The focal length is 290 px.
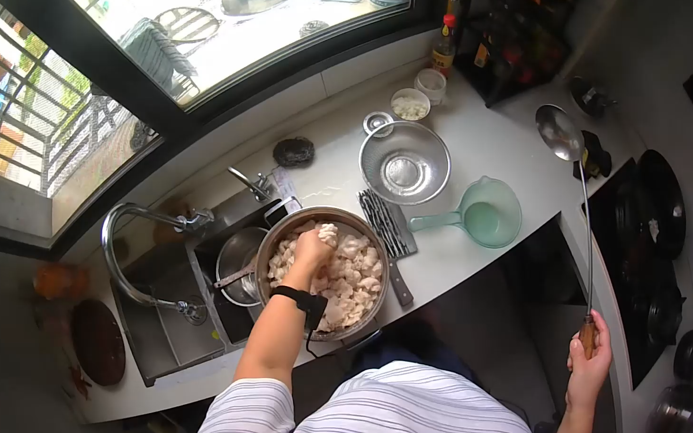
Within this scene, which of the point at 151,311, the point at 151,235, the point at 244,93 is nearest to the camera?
the point at 244,93

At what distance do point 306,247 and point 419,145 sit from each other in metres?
0.41

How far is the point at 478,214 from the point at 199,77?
848 mm

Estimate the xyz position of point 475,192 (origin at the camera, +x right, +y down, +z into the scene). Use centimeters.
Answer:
(32.1, -6.1, 67.4)

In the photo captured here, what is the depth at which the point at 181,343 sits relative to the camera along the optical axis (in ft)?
3.07

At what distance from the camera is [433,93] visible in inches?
30.06

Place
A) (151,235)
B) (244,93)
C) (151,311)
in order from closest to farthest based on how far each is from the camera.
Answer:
(244,93), (151,235), (151,311)

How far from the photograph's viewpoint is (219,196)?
0.79 meters

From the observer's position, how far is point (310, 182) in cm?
78.1

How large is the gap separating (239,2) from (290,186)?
2.209 ft

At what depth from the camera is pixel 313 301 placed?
52.3 centimetres

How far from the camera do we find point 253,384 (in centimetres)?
30.9

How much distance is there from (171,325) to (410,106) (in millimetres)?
1140

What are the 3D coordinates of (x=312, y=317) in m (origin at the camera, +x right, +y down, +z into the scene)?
(-0.062, 0.190, 0.526)

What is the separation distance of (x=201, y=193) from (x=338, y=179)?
0.41 m

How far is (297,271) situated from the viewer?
527mm

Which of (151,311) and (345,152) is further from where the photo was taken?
(151,311)

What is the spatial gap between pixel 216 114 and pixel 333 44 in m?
0.33

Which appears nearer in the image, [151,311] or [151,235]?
[151,235]

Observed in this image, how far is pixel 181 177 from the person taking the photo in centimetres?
77.6

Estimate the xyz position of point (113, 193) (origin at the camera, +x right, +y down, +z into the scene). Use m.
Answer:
(-0.625, -0.067, 0.600)

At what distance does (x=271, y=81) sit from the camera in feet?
2.08
